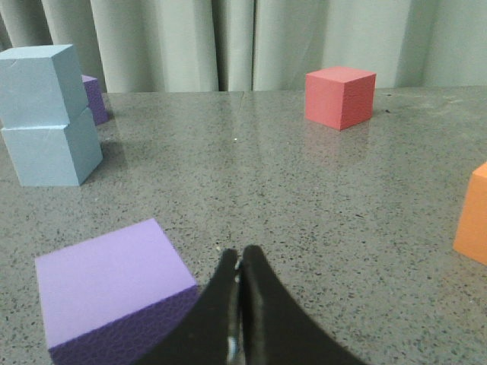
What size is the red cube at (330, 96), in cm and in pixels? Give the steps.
Physical size ≈ 8.3 cm
Edges: (306, 94), (372, 101)
Apparent size = sqrt((372 - 306)^2 + (101 - 94)^2) = 66 px
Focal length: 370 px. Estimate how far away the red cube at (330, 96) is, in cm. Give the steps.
Distance = focal length * physical size / apparent size = 370 * 8.3 / 66 = 46.5 cm
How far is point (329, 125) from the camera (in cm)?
47.4
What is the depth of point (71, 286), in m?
0.168
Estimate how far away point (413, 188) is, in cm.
34.0
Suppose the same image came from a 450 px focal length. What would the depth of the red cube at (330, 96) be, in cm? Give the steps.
Distance = focal length * physical size / apparent size = 450 * 8.3 / 66 = 56.6 cm
